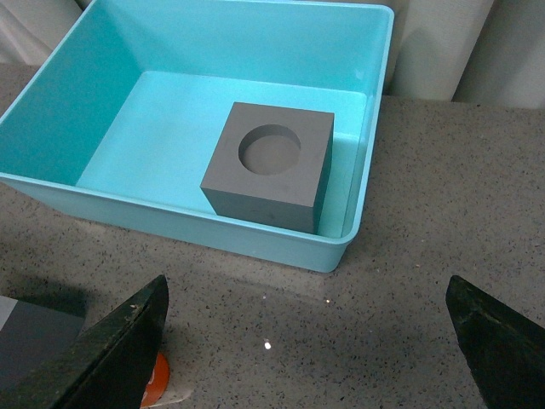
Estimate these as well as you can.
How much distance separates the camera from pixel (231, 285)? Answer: About 30.9 cm.
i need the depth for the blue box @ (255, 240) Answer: Approximately 25.6 cm.
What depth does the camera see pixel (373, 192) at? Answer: Roughly 33.6 cm.
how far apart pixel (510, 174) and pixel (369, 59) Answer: It's about 18.2 cm.
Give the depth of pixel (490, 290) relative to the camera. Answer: Pixel (490, 290) sits about 28.2 cm away.
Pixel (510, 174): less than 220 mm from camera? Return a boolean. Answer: False
